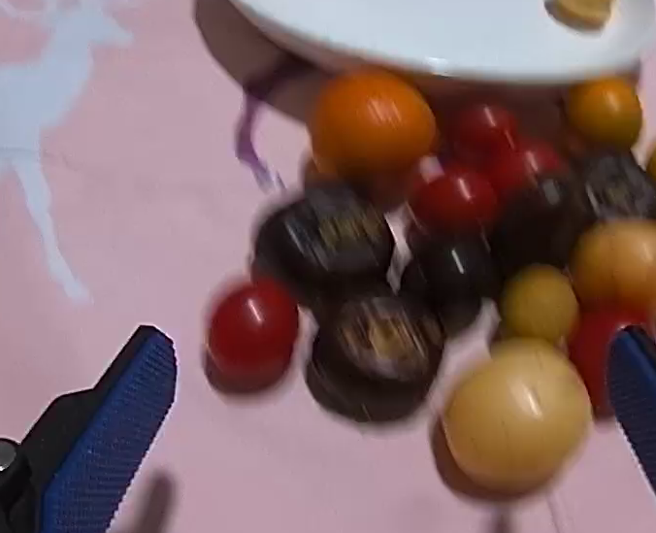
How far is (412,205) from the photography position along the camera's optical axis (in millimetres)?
208

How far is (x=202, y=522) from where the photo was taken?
158 mm

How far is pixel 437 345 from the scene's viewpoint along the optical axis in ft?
0.577

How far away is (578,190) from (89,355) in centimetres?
17.1

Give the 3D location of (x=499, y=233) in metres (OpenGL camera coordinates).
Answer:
(0.055, 0.010, -0.188)

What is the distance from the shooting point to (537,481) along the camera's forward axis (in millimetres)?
156

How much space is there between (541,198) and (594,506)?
0.330 ft

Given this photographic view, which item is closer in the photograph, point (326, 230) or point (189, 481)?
point (189, 481)

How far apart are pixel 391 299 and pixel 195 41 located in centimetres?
17.9

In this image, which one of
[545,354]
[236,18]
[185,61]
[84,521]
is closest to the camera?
[84,521]

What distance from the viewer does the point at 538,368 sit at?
0.511 feet

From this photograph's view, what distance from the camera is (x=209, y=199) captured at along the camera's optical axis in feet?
0.737

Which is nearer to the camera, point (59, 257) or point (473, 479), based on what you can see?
point (473, 479)

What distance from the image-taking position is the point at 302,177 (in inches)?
9.22

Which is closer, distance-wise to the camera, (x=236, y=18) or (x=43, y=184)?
(x=43, y=184)

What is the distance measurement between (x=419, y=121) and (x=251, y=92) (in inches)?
3.49

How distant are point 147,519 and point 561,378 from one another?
0.123 metres

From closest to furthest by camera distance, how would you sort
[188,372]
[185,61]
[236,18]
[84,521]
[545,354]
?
1. [84,521]
2. [545,354]
3. [188,372]
4. [185,61]
5. [236,18]

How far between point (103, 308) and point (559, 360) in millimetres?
146

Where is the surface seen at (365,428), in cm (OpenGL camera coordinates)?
(1.1, -5.0, -17.8)

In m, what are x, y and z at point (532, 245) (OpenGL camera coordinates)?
(0.066, 0.006, -0.186)

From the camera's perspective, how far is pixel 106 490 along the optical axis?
3.51 inches

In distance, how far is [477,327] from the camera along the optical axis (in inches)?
7.81
